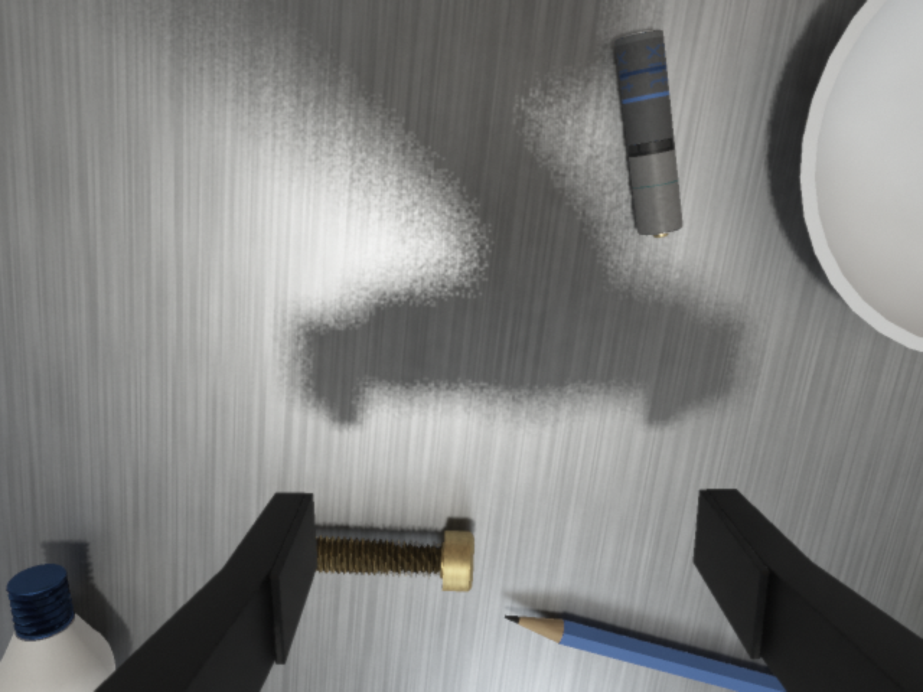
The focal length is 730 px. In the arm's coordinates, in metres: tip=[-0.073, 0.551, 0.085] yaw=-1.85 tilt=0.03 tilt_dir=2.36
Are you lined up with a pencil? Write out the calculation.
Pencil: at (649, 655)
Where the gripper would land: (493, 421)
Gap right in the picture ~ 0.043 m
Gap up in the picture ~ -0.068 m
Picture right, in the arm's axes = (cos(yaw), sin(yaw)) = (cos(-1.85), sin(-1.85)) = (-0.276, -0.961)
Picture up, in the arm's axes = (-sin(yaw), cos(yaw)) = (0.961, -0.276)
Move = gap right * picture right + gap up * picture up = 0.043 * (-0.276, -0.961) + (-0.068) * (0.961, -0.276) = (-0.077, -0.023) m
Goal = tip + move = (-0.073, 0.551) + (-0.077, -0.023) = (-0.150, 0.528) m
Distance to move = sqrt((-0.077)**2 + (-0.023)**2) = 0.080 m
Lined up (within 0.02 m)? 0.080 >= 0.02, so no
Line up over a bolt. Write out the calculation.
Bolt: at (403, 558)
Where the gripper would land: (493, 421)
Gap right in the picture ~ -0.024 m
Gap up in the picture ~ -0.034 m
Picture right, in the arm's axes = (cos(yaw), sin(yaw)) = (cos(-1.85), sin(-1.85)) = (-0.276, -0.961)
Picture up, in the arm's axes = (-sin(yaw), cos(yaw)) = (0.961, -0.276)
Move = gap right * picture right + gap up * picture up = -0.024 * (-0.276, -0.961) + (-0.034) * (0.961, -0.276) = (-0.026, 0.032) m
Goal = tip + move = (-0.073, 0.551) + (-0.026, 0.032) = (-0.099, 0.583) m
Distance to move = sqrt((-0.026)**2 + 0.032**2) = 0.041 m
Lined up before moving (within 0.02 m)? 0.041 >= 0.02, so no
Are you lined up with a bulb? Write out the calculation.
Bulb: at (51, 637)
Where the gripper would land: (493, 421)
Gap right in the picture ~ -0.113 m
Gap up in the picture ~ -0.051 m
Picture right, in the arm's axes = (cos(yaw), sin(yaw)) = (cos(-1.85), sin(-1.85)) = (-0.276, -0.961)
Picture up, in the arm's axes = (-sin(yaw), cos(yaw)) = (0.961, -0.276)
Move = gap right * picture right + gap up * picture up = -0.113 * (-0.276, -0.961) + (-0.051) * (0.961, -0.276) = (-0.018, 0.123) m
Goal = tip + move = (-0.073, 0.551) + (-0.018, 0.123) = (-0.091, 0.674) m
Distance to move = sqrt((-0.018)**2 + 0.123**2) = 0.124 m
Lined up (within 0.02 m)? 0.124 >= 0.02, so no
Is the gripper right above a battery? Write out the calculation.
Battery: at (649, 131)
Where the gripper would land: (493, 421)
Gap right in the picture ~ 0.034 m
Gap up in the picture ~ 0.073 m
Picture right, in the arm's axes = (cos(yaw), sin(yaw)) = (cos(-1.85), sin(-1.85)) = (-0.276, -0.961)
Picture up, in the arm's axes = (-sin(yaw), cos(yaw)) = (0.961, -0.276)
Move = gap right * picture right + gap up * picture up = 0.034 * (-0.276, -0.961) + 0.073 * (0.961, -0.276) = (0.061, -0.053) m
Goal = tip + move = (-0.073, 0.551) + (0.061, -0.053) = (-0.012, 0.498) m
Distance to move = sqrt(0.061**2 + (-0.053)**2) = 0.081 m
Lined up (within 0.02 m)? 0.081 >= 0.02, so no
